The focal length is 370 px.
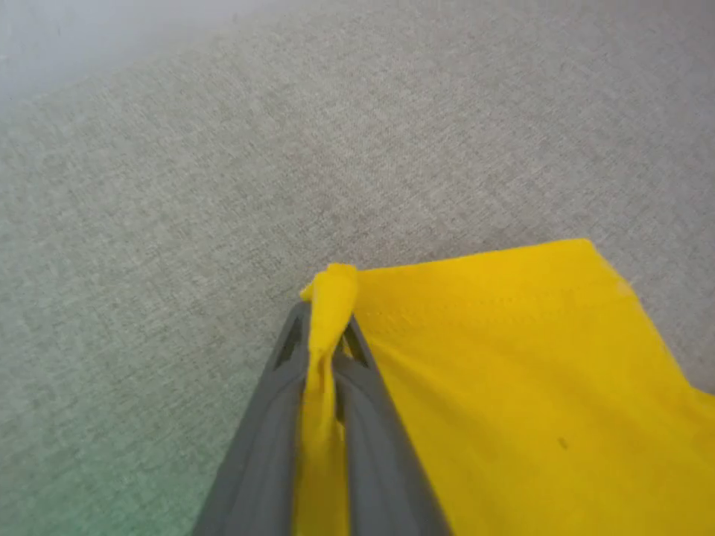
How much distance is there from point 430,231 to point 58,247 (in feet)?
0.393

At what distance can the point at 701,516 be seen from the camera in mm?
110

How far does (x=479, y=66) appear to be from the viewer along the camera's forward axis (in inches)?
6.68

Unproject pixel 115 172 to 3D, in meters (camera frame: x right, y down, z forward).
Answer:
(-0.082, -0.032, 0.117)

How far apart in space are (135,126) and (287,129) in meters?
0.055

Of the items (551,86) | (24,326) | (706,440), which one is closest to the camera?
(24,326)

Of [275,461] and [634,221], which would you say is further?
[634,221]

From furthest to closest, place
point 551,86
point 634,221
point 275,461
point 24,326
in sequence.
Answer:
point 551,86
point 634,221
point 24,326
point 275,461

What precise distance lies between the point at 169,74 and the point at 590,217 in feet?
0.574

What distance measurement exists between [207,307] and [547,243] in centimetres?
11.9

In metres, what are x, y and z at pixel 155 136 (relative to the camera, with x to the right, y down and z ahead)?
(-0.073, -0.047, 0.125)

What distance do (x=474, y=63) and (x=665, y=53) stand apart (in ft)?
0.414

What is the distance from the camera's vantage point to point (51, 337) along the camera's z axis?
96 millimetres

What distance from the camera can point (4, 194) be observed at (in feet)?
0.354

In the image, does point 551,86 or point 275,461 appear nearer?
point 275,461

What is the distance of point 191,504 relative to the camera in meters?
0.088

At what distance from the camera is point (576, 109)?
17.1 cm

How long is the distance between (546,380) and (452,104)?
0.113m

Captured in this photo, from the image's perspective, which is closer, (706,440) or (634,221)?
(706,440)

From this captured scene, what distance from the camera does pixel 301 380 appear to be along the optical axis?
73mm

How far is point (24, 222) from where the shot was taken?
0.347ft

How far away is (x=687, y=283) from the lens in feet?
0.481

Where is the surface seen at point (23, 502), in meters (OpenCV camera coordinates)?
(-0.080, 0.057, 0.081)
